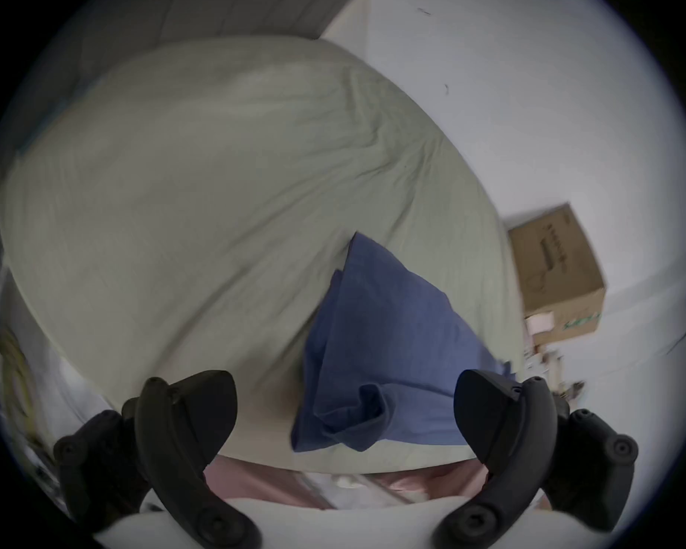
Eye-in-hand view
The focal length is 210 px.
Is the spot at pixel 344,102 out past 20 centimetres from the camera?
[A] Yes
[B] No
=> [A] Yes
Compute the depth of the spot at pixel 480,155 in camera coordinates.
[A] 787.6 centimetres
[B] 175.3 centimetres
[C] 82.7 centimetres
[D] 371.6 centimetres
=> [C] 82.7 centimetres
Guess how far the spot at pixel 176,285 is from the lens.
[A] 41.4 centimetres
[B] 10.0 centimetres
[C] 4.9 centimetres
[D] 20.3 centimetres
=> [B] 10.0 centimetres
